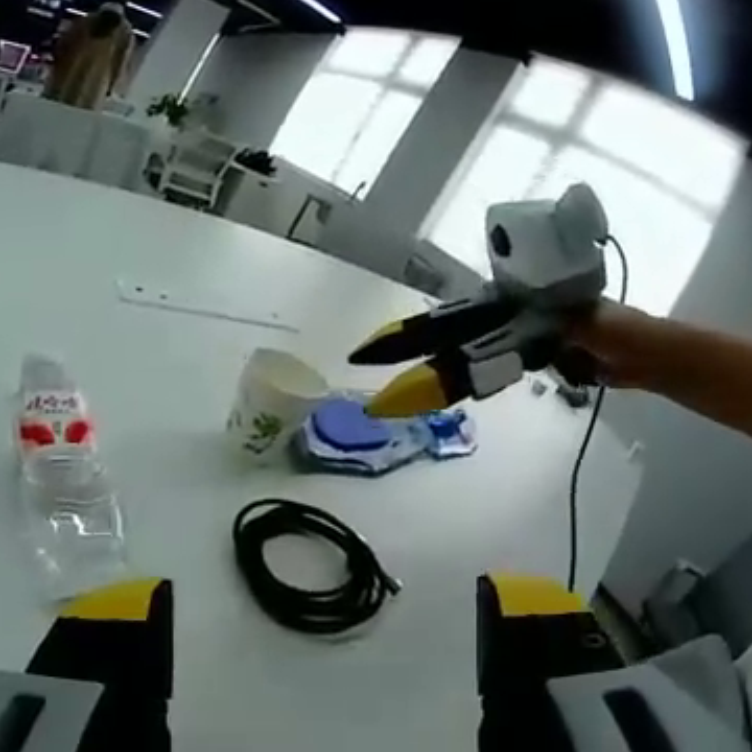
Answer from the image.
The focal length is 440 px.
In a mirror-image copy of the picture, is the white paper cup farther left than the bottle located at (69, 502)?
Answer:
yes
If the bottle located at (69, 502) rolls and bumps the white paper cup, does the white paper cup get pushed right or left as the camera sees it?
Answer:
right
